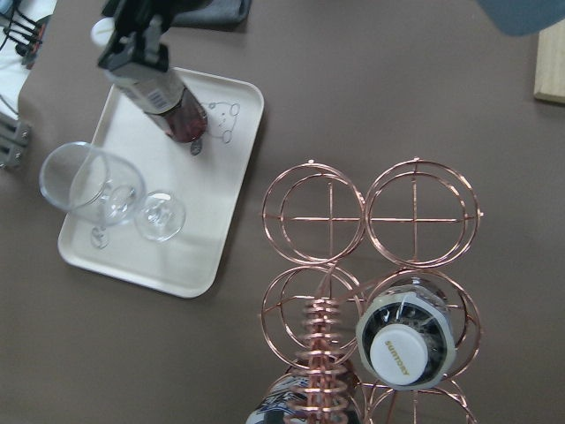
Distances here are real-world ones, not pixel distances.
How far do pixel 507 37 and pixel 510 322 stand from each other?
1.252 ft

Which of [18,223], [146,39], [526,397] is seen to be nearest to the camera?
[146,39]

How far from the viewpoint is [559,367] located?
480mm

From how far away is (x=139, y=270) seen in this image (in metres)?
0.544

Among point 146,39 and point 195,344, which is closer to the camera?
point 146,39

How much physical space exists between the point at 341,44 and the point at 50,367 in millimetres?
585

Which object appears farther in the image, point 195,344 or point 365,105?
point 365,105

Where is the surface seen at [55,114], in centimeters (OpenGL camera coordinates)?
(-33.2, 14.6, -59.7)

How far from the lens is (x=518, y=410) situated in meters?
0.476

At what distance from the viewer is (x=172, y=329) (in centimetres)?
52.7

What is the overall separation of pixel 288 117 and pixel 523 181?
31.7 centimetres

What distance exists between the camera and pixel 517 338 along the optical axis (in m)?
0.490

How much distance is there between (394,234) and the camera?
1.725 feet

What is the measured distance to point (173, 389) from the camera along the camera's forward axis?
514 mm

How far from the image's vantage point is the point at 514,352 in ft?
1.599

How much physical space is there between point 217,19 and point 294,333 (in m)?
0.448

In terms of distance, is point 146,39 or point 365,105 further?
point 365,105

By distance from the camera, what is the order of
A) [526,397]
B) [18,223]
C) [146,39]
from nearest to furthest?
[146,39], [526,397], [18,223]

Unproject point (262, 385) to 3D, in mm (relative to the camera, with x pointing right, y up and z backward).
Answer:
(-25, -211, -506)

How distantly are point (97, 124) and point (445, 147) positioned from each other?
1.587 ft

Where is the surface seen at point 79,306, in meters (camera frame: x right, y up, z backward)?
(-0.269, -0.121, -0.543)

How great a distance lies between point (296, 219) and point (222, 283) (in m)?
0.127

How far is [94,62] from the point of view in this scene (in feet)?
1.993
